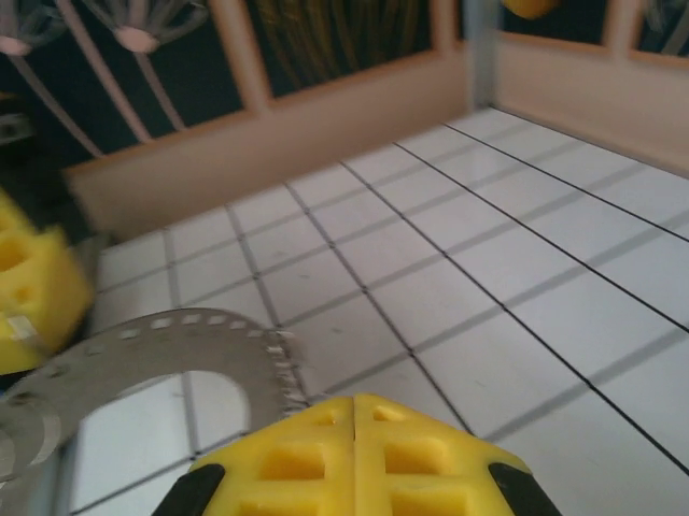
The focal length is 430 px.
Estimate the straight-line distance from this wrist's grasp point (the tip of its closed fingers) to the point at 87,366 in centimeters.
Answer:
9.4

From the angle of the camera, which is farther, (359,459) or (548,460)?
(548,460)

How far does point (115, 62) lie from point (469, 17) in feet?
1.894

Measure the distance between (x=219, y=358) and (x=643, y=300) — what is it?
37.4cm

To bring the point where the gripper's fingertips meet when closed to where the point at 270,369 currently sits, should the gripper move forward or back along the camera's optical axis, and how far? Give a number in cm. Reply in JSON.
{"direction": "forward", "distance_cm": 9.8}

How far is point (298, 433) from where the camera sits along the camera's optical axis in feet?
0.238

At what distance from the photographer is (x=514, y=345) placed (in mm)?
364

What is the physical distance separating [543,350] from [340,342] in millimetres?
178

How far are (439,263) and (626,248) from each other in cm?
18.6

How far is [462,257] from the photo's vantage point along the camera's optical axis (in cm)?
46.7

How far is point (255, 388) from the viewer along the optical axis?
0.616 ft

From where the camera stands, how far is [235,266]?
0.541m

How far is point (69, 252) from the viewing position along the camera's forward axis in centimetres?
14.5

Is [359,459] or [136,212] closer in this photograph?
[359,459]

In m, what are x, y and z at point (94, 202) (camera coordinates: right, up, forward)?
(-0.393, 0.094, 0.663)

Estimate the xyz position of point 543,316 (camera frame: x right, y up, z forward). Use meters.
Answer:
(0.180, -0.049, 0.382)

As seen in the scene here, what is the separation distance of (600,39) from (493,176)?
23.7 cm

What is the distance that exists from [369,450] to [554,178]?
57.0 centimetres

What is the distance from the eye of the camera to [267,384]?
191mm

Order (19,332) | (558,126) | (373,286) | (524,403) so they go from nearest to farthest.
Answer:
(19,332)
(524,403)
(373,286)
(558,126)

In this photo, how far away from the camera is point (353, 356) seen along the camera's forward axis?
39.1cm

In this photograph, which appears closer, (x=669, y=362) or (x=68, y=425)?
(x=68, y=425)

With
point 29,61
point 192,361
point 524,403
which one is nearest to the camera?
point 192,361

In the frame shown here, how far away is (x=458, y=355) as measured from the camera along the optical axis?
0.369m

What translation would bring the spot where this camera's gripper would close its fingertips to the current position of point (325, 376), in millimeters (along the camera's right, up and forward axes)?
(-19, -67, 285)

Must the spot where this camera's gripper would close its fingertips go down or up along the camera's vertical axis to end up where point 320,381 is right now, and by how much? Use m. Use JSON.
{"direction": "down", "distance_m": 0.071}

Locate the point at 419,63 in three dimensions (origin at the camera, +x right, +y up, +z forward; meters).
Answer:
(0.134, 0.354, 0.753)
